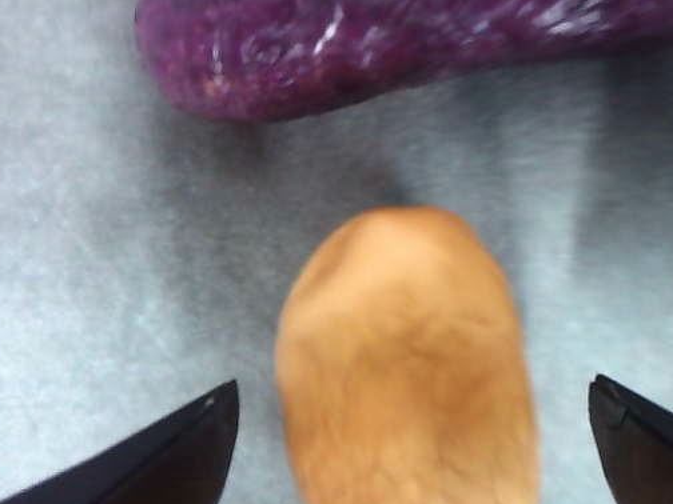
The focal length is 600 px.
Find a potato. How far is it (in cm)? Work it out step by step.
Pixel: (406, 402)
Edges: (283, 423), (529, 384)
Span in pixels = √((529 − 283)² + (423 − 384)²) = 249 px
Actual span ≈ 5.4 cm
Distance = focal length × actual span / span in pixels = 600 × 5.4 / 249 = 13.0 cm
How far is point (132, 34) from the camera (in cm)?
16.4
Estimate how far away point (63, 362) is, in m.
0.181
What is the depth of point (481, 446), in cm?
12.4
